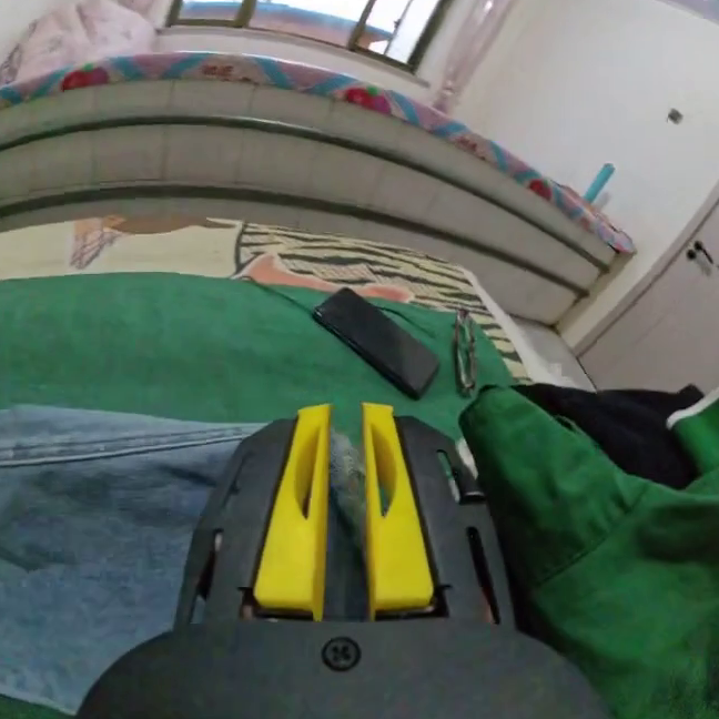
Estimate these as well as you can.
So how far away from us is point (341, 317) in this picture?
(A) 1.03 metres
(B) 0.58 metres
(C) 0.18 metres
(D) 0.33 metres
B
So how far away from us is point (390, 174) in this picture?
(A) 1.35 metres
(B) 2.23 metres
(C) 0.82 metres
A
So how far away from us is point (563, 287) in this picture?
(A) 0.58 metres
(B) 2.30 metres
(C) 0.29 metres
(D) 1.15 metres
B
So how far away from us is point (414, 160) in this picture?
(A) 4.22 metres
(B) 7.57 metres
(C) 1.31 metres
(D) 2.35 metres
C
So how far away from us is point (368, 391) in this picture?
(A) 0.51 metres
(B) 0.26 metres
A
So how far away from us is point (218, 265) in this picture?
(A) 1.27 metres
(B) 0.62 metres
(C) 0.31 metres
B
